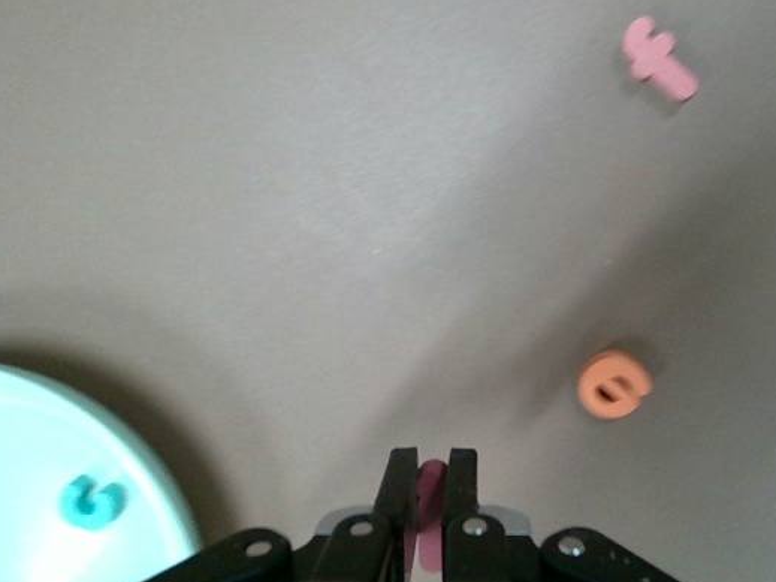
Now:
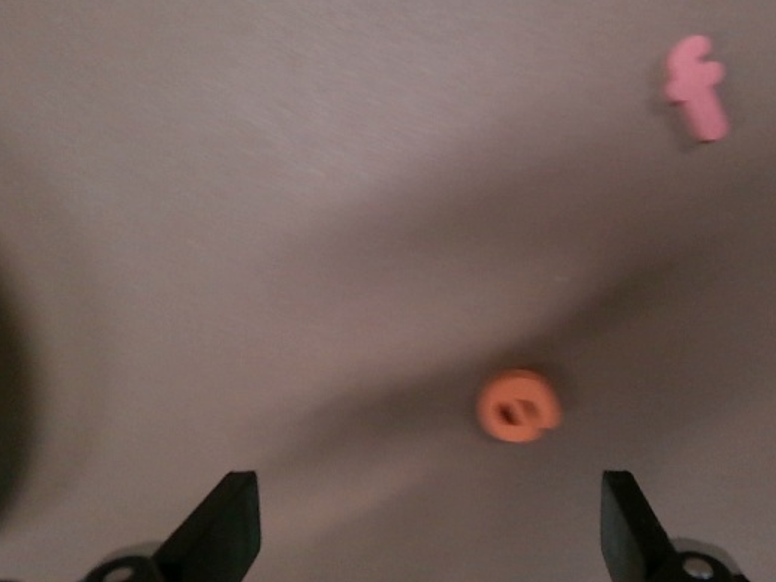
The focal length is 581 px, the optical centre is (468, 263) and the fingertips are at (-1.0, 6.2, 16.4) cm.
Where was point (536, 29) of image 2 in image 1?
[504, 68]
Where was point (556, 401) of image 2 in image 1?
[644, 370]
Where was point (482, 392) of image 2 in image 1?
[578, 383]
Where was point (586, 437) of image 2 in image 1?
[684, 393]
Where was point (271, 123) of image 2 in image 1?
[329, 226]
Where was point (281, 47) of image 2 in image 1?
[316, 165]
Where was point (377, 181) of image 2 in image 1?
[425, 240]
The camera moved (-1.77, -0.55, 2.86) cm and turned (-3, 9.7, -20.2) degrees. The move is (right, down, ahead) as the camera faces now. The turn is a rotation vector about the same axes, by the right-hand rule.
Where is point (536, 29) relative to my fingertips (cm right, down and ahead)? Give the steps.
In image 1: (504, 68)
Lens distortion: small
Without the rotation = (504, 68) rotated by (3, -9.7, 20.2) degrees = (479, 43)
Disparity in x = 479 − 536 = -57 px
Pixels from centre = 479 − 468 = 11 px
Depth = (focal length × move right − pixels from centre × move ahead) / disparity = (581 × (-1.77) − 11 × 2.86) / (-57) = (-1028.37 − 31.46) / (-57) = -1059.83 / (-57) = 18.6 cm
Right of the camera = (x − centre x) × depth / focal length = (536 − 468) × 18.6 / 581 = 2.2 cm
Down from the camera = (y − centre y) × depth / focal length = (29 − 263) × 18.6 / 581 = -7.5 cm
From the fingertips = (right, down, depth) − fingertips = (2.2, -7.5, 18.6) − (-1.0, 6.2, 16.4) = (3.2, -13.7, 2.2) cm
Is that point where the fingertips would close? no
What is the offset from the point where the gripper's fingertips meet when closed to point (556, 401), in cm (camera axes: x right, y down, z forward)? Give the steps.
In image 1: (644, 370)
Lens distortion: small
Without the rotation = (644, 370) rotated by (3, -9.7, 20.2) degrees = (502, 372)
Disparity in x = 502 − 556 = -54 px
Pixels from centre = 502 − 468 = 34 px
Depth = (focal length × move right − pixels from centre × move ahead) / disparity = (581 × (-1.77) − 34 × 2.86) / (-54) = (-1028.37 − 97.24) / (-54) = -1125.61 / (-54) = 20.8 cm
Right of the camera = (x − centre x) × depth / focal length = (556 − 468) × 20.8 / 581 = 3.2 cm
Down from the camera = (y − centre y) × depth / focal length = (401 − 263) × 20.8 / 581 = 4.9 cm
From the fingertips = (right, down, depth) − fingertips = (3.2, 4.9, 20.8) − (-1.0, 6.2, 16.4) = (4.2, -1.3, 4.4) cm
Is that point where the fingertips would close? no
